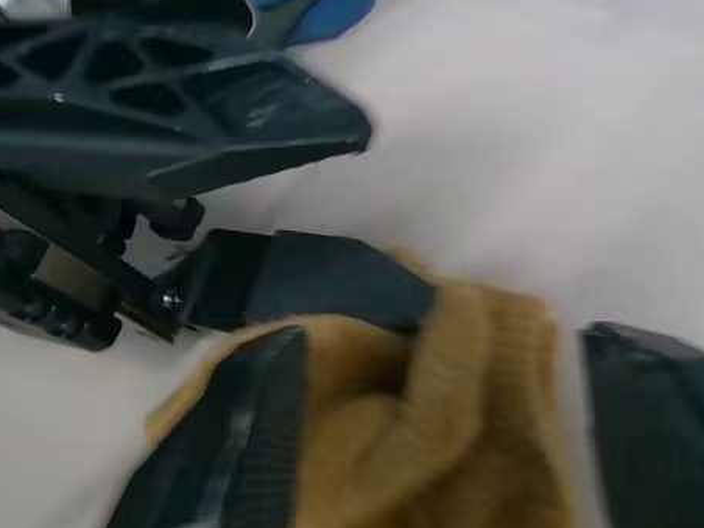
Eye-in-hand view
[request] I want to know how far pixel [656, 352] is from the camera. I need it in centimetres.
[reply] Its depth is about 7.7 cm.
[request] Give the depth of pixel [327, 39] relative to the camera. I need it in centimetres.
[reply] Approximately 27.8 cm.
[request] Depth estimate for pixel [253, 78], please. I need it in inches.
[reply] Its depth is about 3.8 in.
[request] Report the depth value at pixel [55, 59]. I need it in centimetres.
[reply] It's 10.4 cm away.
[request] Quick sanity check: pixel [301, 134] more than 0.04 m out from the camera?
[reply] yes
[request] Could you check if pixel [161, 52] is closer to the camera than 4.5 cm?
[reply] no
